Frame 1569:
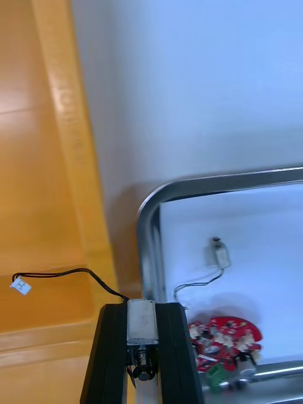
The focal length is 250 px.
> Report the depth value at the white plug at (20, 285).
21.4 centimetres
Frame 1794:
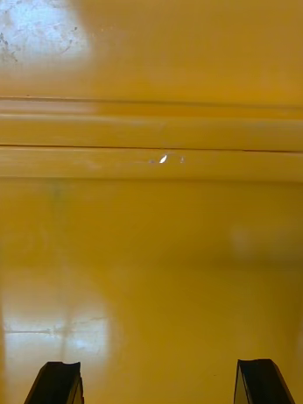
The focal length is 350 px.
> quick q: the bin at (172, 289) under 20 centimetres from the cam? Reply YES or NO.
NO
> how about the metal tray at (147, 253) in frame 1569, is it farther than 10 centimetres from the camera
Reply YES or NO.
YES
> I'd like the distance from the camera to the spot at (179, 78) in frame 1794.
21.8 centimetres
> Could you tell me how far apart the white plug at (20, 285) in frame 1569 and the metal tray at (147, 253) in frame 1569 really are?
11.6 centimetres
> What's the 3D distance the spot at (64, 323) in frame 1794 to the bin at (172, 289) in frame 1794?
8.9 centimetres
